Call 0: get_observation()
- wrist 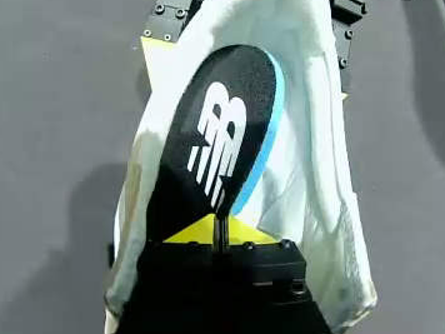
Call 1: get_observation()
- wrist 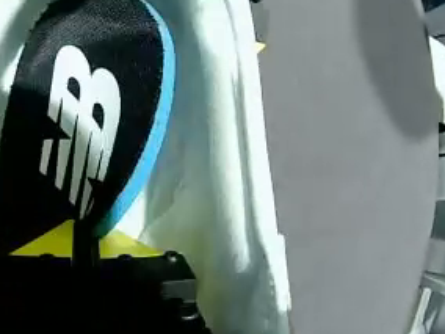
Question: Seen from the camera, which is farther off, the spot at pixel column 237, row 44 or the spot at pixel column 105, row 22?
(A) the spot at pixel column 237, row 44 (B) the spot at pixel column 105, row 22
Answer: (B)

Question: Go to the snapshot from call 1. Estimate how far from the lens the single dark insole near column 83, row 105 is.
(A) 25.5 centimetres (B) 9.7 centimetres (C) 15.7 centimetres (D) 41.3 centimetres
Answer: (B)

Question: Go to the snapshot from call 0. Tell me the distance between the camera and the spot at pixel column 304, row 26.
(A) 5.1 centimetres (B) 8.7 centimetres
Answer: (B)

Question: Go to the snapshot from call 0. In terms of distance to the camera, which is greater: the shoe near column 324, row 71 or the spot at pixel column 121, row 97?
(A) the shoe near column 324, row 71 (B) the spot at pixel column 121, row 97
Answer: (B)

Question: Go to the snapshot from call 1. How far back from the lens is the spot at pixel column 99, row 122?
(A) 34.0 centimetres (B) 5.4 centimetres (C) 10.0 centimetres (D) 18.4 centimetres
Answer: (C)

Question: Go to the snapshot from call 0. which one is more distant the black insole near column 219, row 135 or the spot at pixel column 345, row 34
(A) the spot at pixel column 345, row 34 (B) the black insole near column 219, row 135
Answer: (A)

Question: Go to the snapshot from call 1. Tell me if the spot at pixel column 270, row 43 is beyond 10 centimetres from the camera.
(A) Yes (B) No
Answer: (A)

